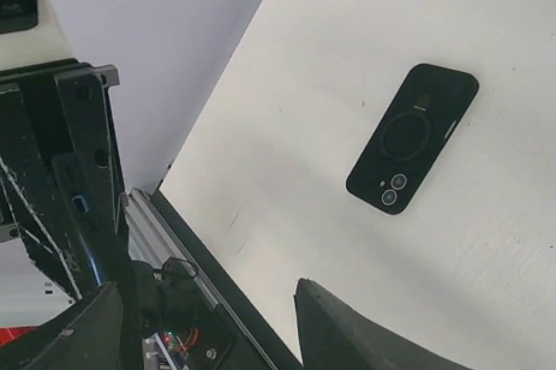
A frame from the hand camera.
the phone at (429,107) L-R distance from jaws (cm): right by 21.3
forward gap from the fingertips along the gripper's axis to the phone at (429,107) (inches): 12.0
